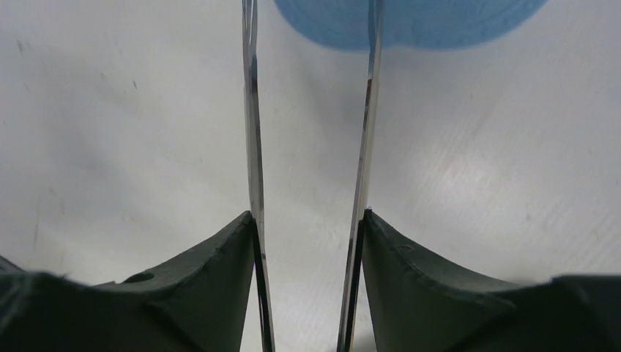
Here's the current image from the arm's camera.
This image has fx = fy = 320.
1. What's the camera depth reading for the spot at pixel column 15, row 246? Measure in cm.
roughly 37.0 cm
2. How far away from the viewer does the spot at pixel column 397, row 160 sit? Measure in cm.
roughly 23.4 cm
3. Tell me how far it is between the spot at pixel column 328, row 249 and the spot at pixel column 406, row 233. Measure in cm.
roughly 6.5 cm
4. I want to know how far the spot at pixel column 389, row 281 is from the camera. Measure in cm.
roughly 9.3 cm
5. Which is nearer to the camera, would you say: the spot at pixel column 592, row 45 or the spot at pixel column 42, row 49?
the spot at pixel column 592, row 45
